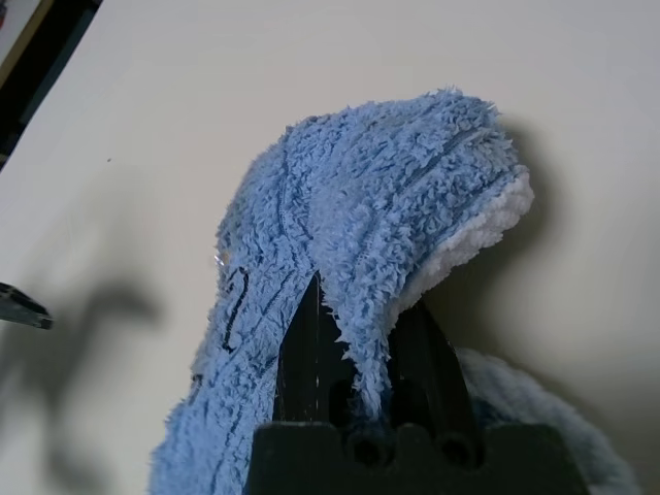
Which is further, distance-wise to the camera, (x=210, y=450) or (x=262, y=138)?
(x=262, y=138)

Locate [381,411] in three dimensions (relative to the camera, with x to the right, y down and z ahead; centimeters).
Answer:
(1.1, 3.1, 7.7)

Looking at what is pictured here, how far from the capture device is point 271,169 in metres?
0.123

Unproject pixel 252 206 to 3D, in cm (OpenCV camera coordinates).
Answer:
(-2.2, -1.2, 12.2)

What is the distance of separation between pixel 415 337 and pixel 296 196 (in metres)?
0.052

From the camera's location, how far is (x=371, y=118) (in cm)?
11.0

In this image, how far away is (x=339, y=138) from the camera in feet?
0.372

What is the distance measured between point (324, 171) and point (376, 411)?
63 millimetres

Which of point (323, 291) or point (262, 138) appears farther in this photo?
point (262, 138)

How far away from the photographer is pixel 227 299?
116mm

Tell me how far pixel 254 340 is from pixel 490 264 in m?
0.072

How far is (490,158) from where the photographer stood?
0.307 ft

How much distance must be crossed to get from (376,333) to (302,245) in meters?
0.037

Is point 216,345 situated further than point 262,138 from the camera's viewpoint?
No

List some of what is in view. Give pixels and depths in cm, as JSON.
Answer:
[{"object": "rag", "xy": [392, 197], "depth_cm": 9.2}]

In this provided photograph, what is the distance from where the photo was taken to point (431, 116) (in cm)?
10.0

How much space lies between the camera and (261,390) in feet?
0.329

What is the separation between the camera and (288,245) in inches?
4.38
